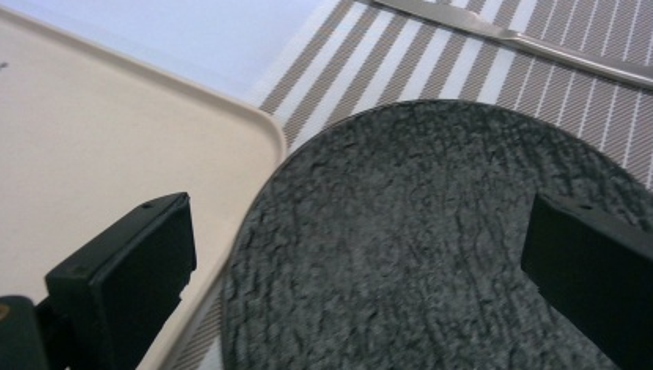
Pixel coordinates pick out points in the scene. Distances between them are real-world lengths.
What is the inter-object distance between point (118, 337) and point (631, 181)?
0.21 metres

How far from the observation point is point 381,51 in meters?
0.24

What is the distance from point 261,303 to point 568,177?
0.16 metres

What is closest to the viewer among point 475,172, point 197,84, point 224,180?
point 475,172

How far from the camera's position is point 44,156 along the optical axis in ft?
0.72

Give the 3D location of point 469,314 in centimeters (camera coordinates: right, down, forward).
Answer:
(6.4, 5.8, 15.2)

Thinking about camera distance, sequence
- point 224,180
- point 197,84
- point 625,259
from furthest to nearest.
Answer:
point 197,84
point 224,180
point 625,259

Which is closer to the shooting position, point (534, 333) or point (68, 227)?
point (534, 333)

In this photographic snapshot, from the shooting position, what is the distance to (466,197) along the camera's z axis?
0.17 metres

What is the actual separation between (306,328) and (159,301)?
0.09 m

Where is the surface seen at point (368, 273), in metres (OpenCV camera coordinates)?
(0.020, 0.042, 0.162)

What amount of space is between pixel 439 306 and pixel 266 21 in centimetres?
23.3

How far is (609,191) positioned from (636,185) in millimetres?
11

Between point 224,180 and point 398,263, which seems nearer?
point 398,263

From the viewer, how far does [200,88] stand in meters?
0.23

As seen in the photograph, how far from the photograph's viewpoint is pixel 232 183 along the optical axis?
0.662 ft

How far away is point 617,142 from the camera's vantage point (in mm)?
197

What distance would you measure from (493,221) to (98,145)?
0.791 feet

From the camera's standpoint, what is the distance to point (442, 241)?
0.545 ft

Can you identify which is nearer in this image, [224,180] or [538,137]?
[538,137]

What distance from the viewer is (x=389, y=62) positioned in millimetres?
236

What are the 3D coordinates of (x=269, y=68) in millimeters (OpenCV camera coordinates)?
(-40, -83, 241)

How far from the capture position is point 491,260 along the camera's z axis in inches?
6.33
